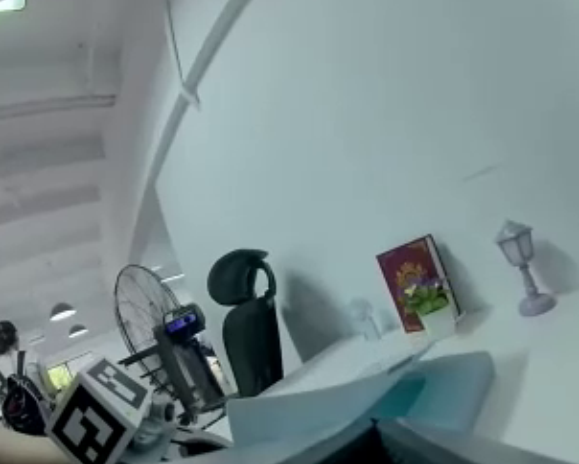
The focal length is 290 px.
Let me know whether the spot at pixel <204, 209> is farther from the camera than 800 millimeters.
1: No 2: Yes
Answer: 2
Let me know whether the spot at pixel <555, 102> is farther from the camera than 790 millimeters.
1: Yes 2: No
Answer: 2
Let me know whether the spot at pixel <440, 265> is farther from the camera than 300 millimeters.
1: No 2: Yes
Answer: 2
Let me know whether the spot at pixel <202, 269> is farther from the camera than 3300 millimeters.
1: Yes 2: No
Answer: 2
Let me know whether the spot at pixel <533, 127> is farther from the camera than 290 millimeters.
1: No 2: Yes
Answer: 2
